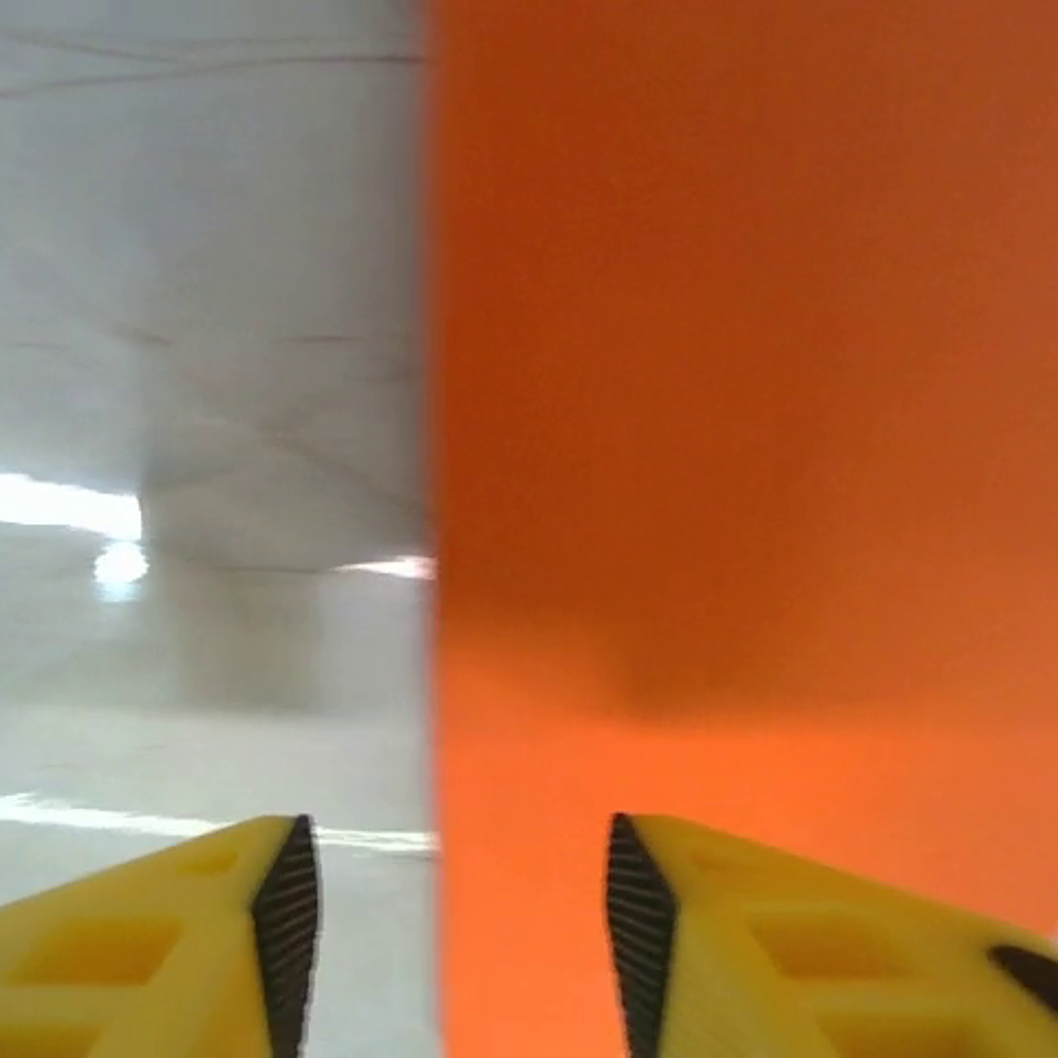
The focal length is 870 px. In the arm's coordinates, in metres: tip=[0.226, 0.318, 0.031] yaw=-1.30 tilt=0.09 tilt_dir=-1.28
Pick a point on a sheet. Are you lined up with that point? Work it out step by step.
Sheet: pixel (790, 397)
Spot straight below the gripper: (446, 735)
Gap right in the picture ~ 0.038 m
Gap up in the picture ~ 0.044 m
Picture right, in the arm's axes = (cos(yaw), sin(yaw)) = (cos(-1.30), sin(-1.30)) = (0.267, -0.964)
Picture up, in the arm's axes = (-sin(yaw), cos(yaw)) = (0.964, 0.267)
Move = gap right * picture right + gap up * picture up = 0.038 * (0.267, -0.964) + 0.044 * (0.964, 0.267) = (0.053, -0.025) m
Target = tip + move = (0.226, 0.318) + (0.053, -0.025) = (0.279, 0.293) m
Length of the move = sqrt(0.053**2 + (-0.025)**2) = 0.059 m
Lined up (within 0.02 m)? 0.059 >= 0.02, so no
